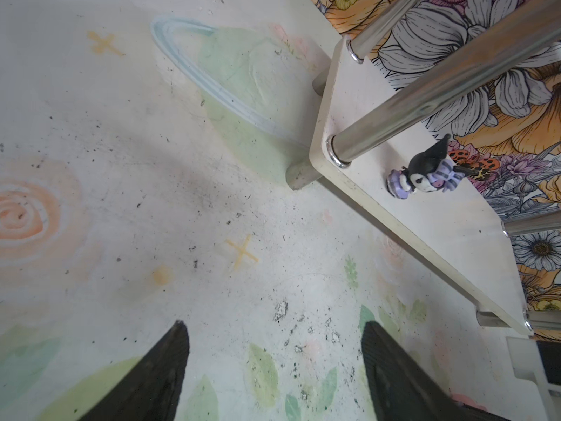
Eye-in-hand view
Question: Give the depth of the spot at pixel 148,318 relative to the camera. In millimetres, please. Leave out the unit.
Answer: 151

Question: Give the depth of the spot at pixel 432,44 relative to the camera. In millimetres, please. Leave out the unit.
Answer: 443

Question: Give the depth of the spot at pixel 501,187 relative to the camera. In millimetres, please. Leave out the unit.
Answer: 682

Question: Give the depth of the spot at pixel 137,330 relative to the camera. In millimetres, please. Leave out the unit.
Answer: 146

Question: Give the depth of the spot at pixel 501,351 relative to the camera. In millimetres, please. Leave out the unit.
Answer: 472

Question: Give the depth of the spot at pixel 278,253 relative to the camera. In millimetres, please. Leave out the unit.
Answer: 222

